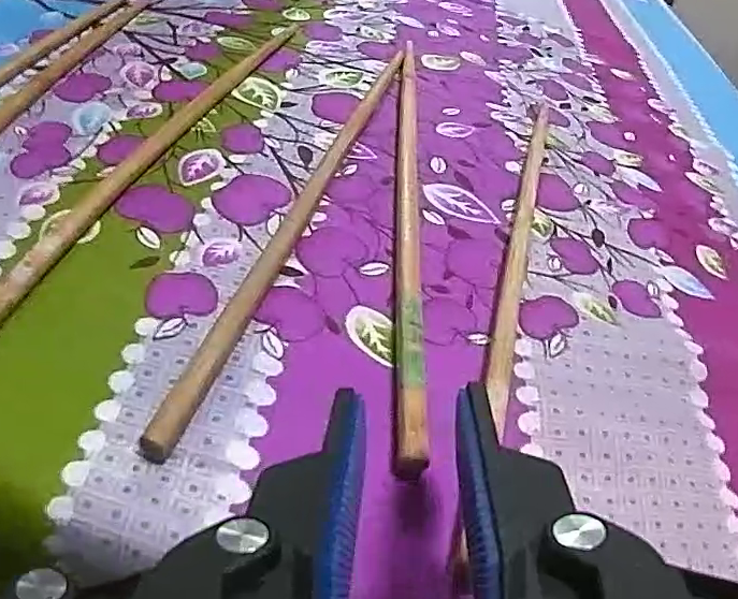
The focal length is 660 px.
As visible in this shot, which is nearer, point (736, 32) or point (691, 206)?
point (691, 206)

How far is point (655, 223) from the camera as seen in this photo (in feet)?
0.78

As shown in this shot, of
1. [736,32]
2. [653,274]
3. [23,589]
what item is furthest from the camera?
[736,32]

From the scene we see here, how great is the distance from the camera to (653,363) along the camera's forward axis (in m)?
0.18

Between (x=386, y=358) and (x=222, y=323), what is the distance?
0.04 m

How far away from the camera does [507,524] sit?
0.271 ft

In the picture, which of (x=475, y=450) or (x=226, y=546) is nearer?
(x=226, y=546)

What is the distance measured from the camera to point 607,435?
0.16 m

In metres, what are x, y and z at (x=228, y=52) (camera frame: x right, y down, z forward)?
(-0.064, -0.110, 0.276)

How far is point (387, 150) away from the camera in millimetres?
239

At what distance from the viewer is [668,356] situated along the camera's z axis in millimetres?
185

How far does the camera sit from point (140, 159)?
19.5 cm

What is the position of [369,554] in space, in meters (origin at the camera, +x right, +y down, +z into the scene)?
(-0.001, 0.051, 0.124)

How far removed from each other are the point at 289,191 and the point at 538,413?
0.10m

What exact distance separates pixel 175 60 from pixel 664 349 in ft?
0.73

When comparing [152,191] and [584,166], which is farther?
[584,166]

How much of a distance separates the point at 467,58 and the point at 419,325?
209 mm

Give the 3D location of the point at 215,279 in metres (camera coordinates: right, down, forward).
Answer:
(-0.041, -0.005, 0.172)

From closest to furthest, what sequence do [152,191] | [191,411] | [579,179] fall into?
[191,411], [152,191], [579,179]

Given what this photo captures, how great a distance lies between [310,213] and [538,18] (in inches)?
12.21

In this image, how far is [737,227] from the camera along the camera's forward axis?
0.852 ft

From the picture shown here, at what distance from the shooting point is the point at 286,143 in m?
0.23
